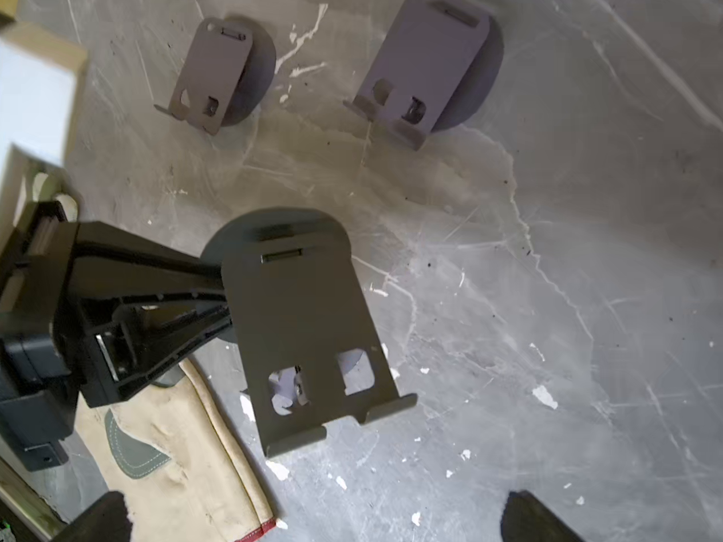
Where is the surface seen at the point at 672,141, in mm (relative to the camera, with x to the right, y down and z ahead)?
(174, -68, 252)

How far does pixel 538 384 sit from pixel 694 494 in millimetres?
89

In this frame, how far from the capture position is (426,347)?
0.27m

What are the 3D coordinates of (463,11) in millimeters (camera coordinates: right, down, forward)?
(60, -147, 257)

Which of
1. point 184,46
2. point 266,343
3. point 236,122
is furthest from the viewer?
point 184,46

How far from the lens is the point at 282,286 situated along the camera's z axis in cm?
15.2

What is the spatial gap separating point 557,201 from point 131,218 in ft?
1.12

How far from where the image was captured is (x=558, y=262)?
0.844ft

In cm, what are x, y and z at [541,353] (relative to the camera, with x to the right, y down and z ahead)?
(10.8, 4.8, 25.4)

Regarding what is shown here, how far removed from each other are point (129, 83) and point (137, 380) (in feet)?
1.03

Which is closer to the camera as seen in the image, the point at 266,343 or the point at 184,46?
the point at 266,343

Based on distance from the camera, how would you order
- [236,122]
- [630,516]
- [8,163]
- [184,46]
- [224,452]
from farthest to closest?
1. [184,46]
2. [236,122]
3. [224,452]
4. [630,516]
5. [8,163]

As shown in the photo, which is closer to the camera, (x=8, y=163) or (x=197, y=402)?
(x=8, y=163)

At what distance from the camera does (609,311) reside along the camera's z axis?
24.9 centimetres

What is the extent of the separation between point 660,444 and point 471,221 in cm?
15.7

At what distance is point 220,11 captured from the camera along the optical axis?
333mm

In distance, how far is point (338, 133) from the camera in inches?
11.74

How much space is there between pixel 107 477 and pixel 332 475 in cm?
21.2

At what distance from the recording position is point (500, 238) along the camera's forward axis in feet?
0.87

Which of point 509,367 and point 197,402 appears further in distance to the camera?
point 197,402

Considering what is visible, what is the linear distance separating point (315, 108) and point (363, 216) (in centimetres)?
9.0

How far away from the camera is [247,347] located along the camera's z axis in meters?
0.13

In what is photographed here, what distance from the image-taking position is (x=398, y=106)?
0.887 ft
